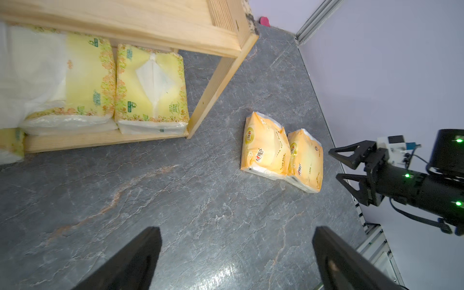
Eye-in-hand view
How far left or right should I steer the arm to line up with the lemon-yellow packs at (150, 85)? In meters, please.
Something like 0.122 meters to the left.
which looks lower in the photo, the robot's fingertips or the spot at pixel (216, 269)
The spot at pixel (216, 269) is lower in the photo.
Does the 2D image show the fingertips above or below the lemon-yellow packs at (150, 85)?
In the 2D image, the fingertips are below the lemon-yellow packs at (150, 85).
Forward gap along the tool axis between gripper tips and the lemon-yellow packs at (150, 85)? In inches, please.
Roughly 7.3 inches.
